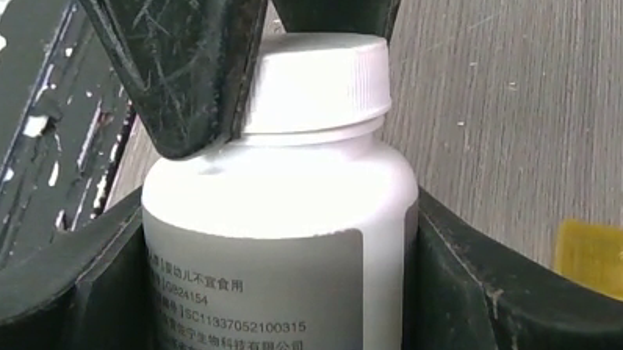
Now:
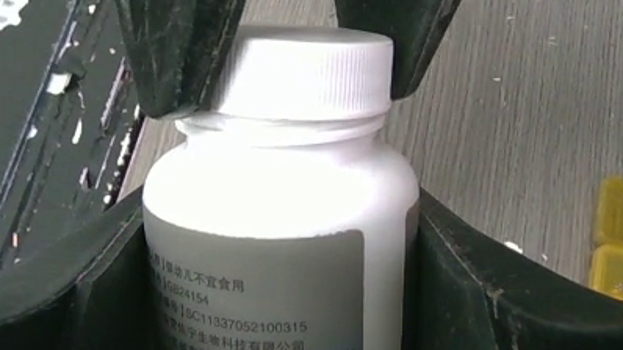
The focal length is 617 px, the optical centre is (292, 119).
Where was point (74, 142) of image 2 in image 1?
[50, 185]
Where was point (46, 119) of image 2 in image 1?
[22, 161]
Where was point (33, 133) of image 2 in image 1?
[9, 175]
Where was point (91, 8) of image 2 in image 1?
[68, 51]
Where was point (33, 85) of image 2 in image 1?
[10, 127]
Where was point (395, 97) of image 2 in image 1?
moved
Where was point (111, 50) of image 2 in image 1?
[88, 93]
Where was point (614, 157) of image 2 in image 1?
[571, 198]
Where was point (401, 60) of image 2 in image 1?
moved
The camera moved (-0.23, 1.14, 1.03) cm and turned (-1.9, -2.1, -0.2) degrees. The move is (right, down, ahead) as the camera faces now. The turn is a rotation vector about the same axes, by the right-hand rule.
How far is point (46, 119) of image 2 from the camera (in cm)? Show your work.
Match in image 1: (22, 161)
Lens distortion: small
Without the rotation = (22, 161) rotated by (1.9, 2.1, 0.2) degrees = (49, 139)
Shift in y = 139 − 119 = 20 px
Pixels from centre = 139 − 119 = 20 px
Depth = (focal length × move down − pixels from centre × move ahead) / shift = (617 × 1.14 − 20 × 1.03) / 20 = (703.38 − 20.6) / 20 = 682.78 / 20 = 34.1 cm
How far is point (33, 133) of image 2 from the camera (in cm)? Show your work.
Match in image 1: (9, 175)
Lens distortion: small
Without the rotation = (9, 175) rotated by (1.9, 2.1, 0.2) degrees = (36, 153)
Shift in y = 153 − 133 = 20 px
Pixels from centre = 153 − 119 = 34 px
Depth = (focal length × move down − pixels from centre × move ahead) / shift = (617 × 1.14 − 34 × 1.03) / 20 = (703.38 − 35.02) / 20 = 668.36 / 20 = 33.4 cm
